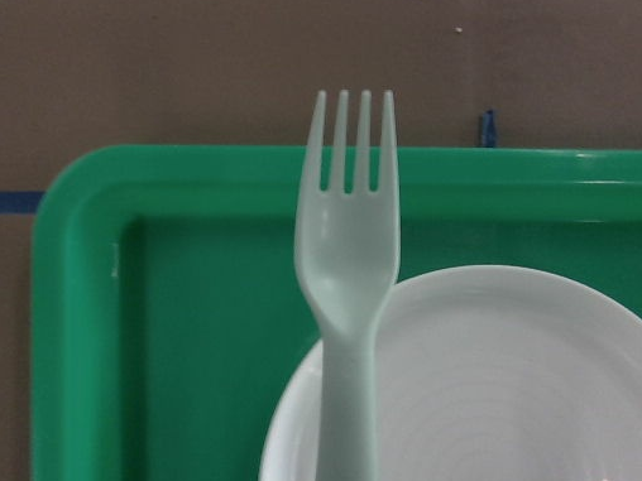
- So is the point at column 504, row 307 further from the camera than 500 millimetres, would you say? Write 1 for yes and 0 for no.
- 0
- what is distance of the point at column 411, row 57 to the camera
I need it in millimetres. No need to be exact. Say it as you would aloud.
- two hundred sixty-two millimetres
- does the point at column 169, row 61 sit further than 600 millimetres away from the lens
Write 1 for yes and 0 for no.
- 0
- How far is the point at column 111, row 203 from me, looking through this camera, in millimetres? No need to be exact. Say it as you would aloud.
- two hundred thirty-one millimetres
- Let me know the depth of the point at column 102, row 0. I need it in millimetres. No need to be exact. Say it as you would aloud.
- two hundred sixty-two millimetres
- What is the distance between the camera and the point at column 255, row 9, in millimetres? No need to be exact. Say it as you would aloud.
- two hundred sixty-two millimetres
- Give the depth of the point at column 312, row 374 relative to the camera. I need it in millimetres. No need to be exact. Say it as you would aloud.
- two hundred thirty-eight millimetres
